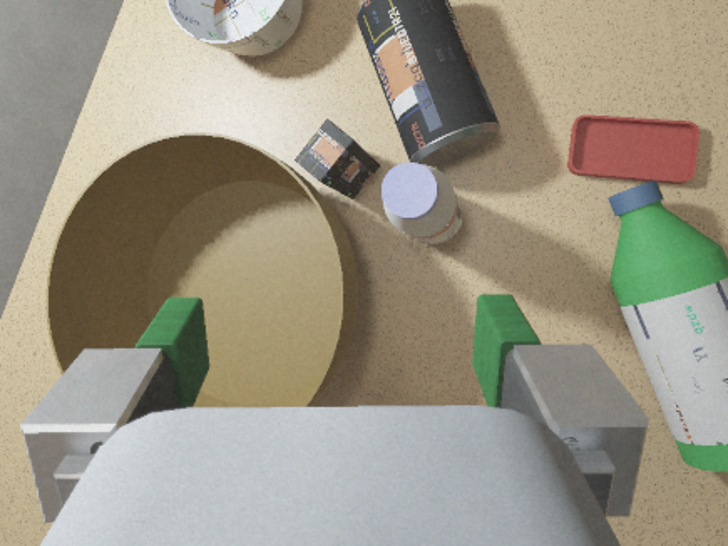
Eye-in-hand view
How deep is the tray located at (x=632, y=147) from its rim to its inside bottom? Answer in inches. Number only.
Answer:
0.3
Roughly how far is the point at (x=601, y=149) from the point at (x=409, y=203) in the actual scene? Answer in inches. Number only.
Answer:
7.2
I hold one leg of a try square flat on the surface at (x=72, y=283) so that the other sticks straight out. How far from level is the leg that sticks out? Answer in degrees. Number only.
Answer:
3
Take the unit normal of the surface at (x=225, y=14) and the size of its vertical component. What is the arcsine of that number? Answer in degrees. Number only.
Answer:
90
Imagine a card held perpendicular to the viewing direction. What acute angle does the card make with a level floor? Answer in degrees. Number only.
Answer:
13
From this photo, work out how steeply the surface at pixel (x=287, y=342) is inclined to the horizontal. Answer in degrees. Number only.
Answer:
0
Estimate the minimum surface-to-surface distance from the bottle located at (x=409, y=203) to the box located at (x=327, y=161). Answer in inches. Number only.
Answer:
1.4
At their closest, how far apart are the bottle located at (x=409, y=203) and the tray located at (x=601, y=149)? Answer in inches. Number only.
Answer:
3.2
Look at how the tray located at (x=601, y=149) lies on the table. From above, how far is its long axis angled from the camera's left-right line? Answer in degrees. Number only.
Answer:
8
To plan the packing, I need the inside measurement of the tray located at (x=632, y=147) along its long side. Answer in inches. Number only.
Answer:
3.0
